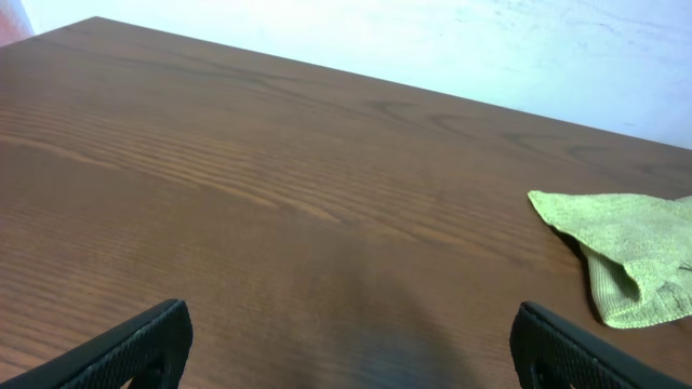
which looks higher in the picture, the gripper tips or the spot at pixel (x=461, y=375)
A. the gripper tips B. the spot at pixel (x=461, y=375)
A
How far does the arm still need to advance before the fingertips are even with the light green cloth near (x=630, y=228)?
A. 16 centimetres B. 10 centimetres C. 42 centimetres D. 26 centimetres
D
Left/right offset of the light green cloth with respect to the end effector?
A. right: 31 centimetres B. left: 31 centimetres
A
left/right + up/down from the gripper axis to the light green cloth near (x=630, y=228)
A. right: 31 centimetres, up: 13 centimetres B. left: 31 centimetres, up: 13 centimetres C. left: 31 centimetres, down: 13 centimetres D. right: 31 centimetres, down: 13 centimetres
D
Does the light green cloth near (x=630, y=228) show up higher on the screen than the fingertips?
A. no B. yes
B
